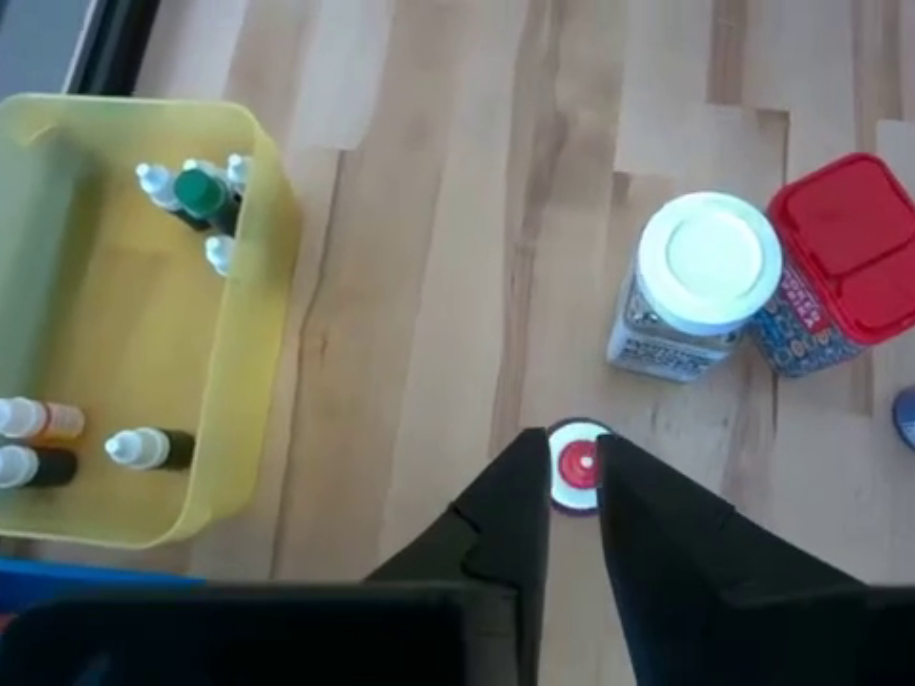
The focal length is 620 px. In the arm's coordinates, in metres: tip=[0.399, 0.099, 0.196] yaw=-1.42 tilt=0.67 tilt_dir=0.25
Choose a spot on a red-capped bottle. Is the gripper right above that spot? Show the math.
Red-capped bottle: at (578, 469)
Spot straight below the gripper: (572, 514)
Error right in the picture ≈ 0.002 m
Error up in the picture ≈ 0.008 m
Picture right, in the arm's axes = (cos(yaw), sin(yaw)) = (cos(-1.42), sin(-1.42)) = (0.150, -0.989)
Picture up, in the arm's axes = (-sin(yaw), cos(yaw)) = (0.989, 0.150)
Move = error right * picture right + error up * picture up = 0.002 * (0.150, -0.989) + 0.008 * (0.989, 0.150) = (0.008, -0.001) m
Target = tip + move = (0.399, 0.099) + (0.008, -0.001) = (0.407, 0.098) m
Length of the move = sqrt(0.008^2 + (-0.001)^2) = 0.008 m
Lined up (within 0.02 m)? 0.008 < 0.02, so yes
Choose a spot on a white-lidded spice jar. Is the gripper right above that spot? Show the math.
White-lidded spice jar: at (700, 286)
Spot straight below the gripper: (572, 514)
Error right in the picture ≈ 0.041 m
Error up in the picture ≈ 0.063 m
Picture right, in the arm's axes = (cos(yaw), sin(yaw)) = (cos(-1.42), sin(-1.42)) = (0.150, -0.989)
Picture up, in the arm's axes = (-sin(yaw), cos(yaw)) = (0.989, 0.150)
Move = error right * picture right + error up * picture up = 0.041 * (0.150, -0.989) + 0.063 * (0.989, 0.150) = (0.068, -0.031) m
Target = tip + move = (0.399, 0.099) + (0.068, -0.031) = (0.467, 0.068) m
Length of the move = sqrt(0.068^2 + (-0.031)^2) = 0.075 m
Lined up (within 0.02 m)? 0.075 >= 0.02, so no
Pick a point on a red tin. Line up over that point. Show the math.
Red tin: at (858, 258)
Spot straight below the gripper: (572, 514)
Error right in the picture ≈ 0.104 m
Error up in the picture ≈ 0.083 m
Picture right, in the arm's axes = (cos(yaw), sin(yaw)) = (cos(-1.42), sin(-1.42)) = (0.150, -0.989)
Picture up, in the arm's axes = (-sin(yaw), cos(yaw)) = (0.989, 0.150)
Move = error right * picture right + error up * picture up = 0.104 * (0.150, -0.989) + 0.083 * (0.989, 0.150) = (0.098, -0.090) m
Target = tip + move = (0.399, 0.099) + (0.098, -0.090) = (0.497, 0.009) m
Length of the move = sqrt(0.098^2 + (-0.090)^2) = 0.133 m
Lined up already (within 0.02 m)? 0.133 >= 0.02, so no
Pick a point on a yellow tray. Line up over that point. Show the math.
Yellow tray: at (254, 286)
Spot straight below the gripper: (572, 514)
Error right in the picture ≈ -0.137 m
Error up in the picture ≈ 0.095 m
Picture right, in the arm's axes = (cos(yaw), sin(yaw)) = (cos(-1.42), sin(-1.42)) = (0.150, -0.989)
Picture up, in the arm's axes = (-sin(yaw), cos(yaw)) = (0.989, 0.150)
Move = error right * picture right + error up * picture up = -0.137 * (0.150, -0.989) + 0.095 * (0.989, 0.150) = (0.073, 0.150) m
Target = tip + move = (0.399, 0.099) + (0.073, 0.150) = (0.472, 0.249) m
Length of the move = sqrt(0.073^2 + 0.150^2) = 0.167 m
Lined up already (within 0.02 m)? 0.167 >= 0.02, so no
